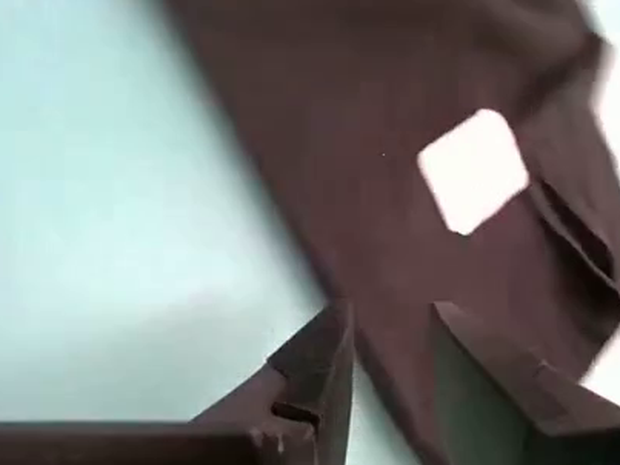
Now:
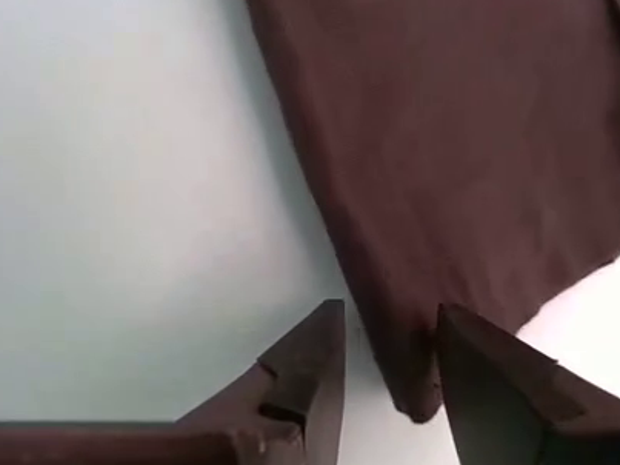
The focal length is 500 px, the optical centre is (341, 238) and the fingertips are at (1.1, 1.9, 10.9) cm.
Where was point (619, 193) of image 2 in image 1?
[567, 337]
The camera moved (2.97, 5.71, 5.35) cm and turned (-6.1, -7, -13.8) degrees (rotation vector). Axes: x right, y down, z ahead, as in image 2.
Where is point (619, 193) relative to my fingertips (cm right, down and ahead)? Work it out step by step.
In image 1: (567, 337)
Lens distortion: small
With the camera's turn undone = (567, 337) rotated by (6.1, 7, 13.8) degrees = (613, 348)
Shift in y = 348 - 193 = 155 px
Pixels from centre = 348 - 238 = 110 px
Depth = (focal length * move down - pixels from centre * move ahead) / shift = (500 * 5.71 - 110 * 5.35) / 155 = (2855 - 588.5) / 155 = 2266.5 / 155 = 14.6 cm
Right of the camera = (x - centre x) * depth / focal length = (619 - 341) * 14.6 / 500 = 8.1 cm
Down from the camera = (y - centre y) * depth / focal length = (193 - 238) * 14.6 / 500 = -1.3 cm
Offset = (right, down, depth) - fingertips = (8.1, -1.3, 14.6) - (1.1, 1.9, 10.9) = (7.0, -3.2, 3.7) cm
Between the fingers? no
